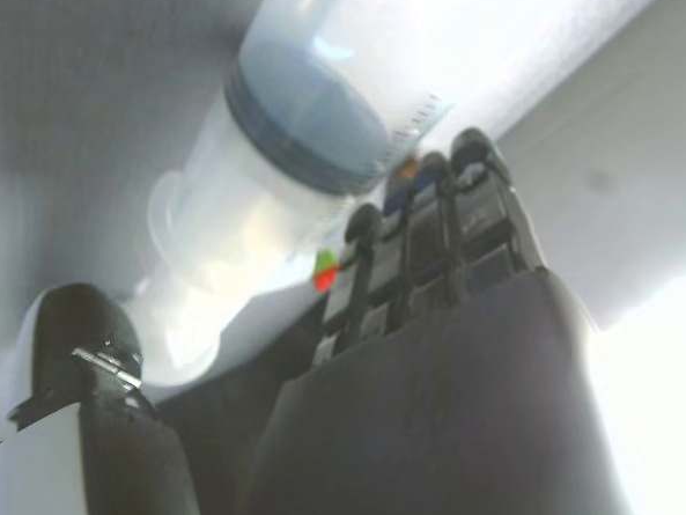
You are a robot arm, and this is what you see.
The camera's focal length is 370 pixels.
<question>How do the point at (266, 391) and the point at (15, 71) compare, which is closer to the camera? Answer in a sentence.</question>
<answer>Weighing the point at (266, 391) against the point at (15, 71) for camera distance, the nearer is the point at (15, 71).</answer>
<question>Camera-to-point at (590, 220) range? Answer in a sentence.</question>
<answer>The estimated depth of the point at (590, 220) from the camera is 45 cm.</answer>
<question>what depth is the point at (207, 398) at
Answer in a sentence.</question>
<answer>Looking through the camera, the point at (207, 398) is about 69 cm away.</answer>
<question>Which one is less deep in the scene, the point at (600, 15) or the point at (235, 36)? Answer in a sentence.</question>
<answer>Measured from the camera, the closer of the point at (600, 15) and the point at (235, 36) is the point at (235, 36).</answer>
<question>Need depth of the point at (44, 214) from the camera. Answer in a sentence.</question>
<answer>Looking through the camera, the point at (44, 214) is about 17 cm away.</answer>
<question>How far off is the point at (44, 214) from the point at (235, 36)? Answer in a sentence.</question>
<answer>The point at (44, 214) lies at a distance from the point at (235, 36) of about 11 cm.</answer>
